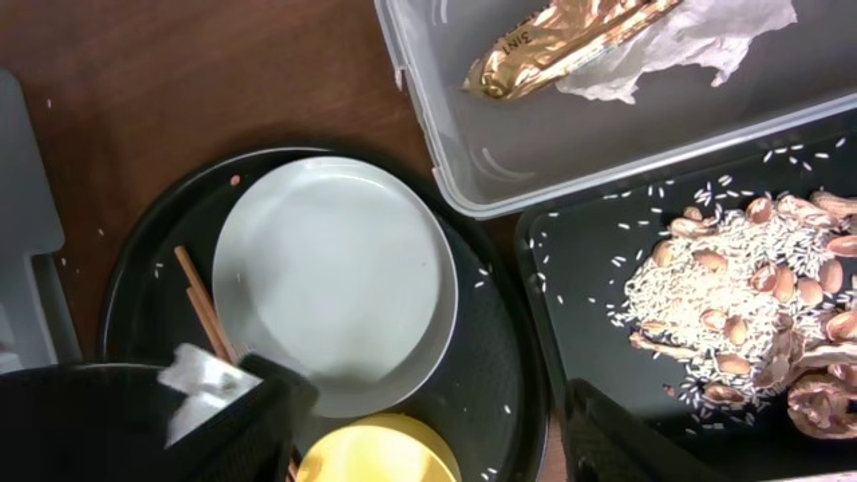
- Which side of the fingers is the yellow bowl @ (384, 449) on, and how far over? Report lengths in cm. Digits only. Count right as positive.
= -3.1
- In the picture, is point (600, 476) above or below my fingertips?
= below
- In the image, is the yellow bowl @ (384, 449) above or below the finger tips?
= below
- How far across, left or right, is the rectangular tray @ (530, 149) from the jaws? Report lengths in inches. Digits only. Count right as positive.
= 2.7
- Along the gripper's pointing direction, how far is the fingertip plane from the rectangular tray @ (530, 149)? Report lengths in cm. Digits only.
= 21.8
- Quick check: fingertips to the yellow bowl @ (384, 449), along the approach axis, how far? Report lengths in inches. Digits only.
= 6.2
